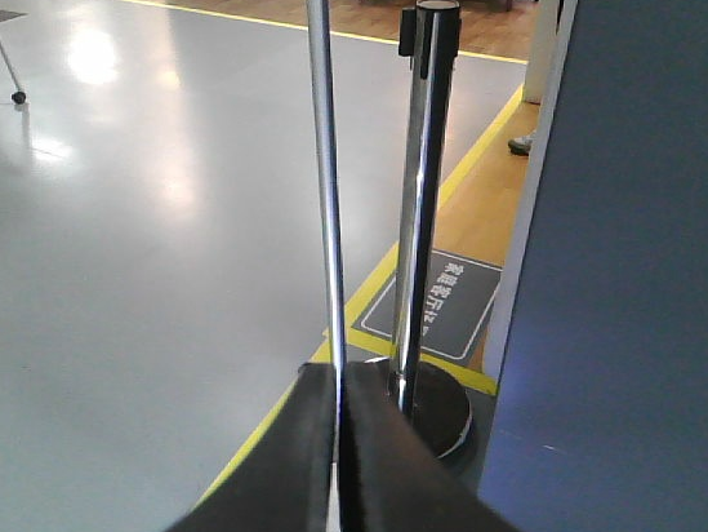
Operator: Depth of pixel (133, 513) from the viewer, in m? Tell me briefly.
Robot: 1.181 meters or so.
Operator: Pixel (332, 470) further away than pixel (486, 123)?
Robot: no
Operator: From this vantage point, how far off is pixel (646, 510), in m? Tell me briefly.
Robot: 0.674 meters.
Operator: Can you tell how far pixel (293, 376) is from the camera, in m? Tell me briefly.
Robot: Roughly 1.454 meters from the viewpoint.
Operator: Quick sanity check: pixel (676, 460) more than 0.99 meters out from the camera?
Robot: no
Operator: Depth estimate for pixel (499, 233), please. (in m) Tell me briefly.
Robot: Approximately 2.023 meters.
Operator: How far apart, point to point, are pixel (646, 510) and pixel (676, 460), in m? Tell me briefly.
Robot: Roughly 0.084 meters.
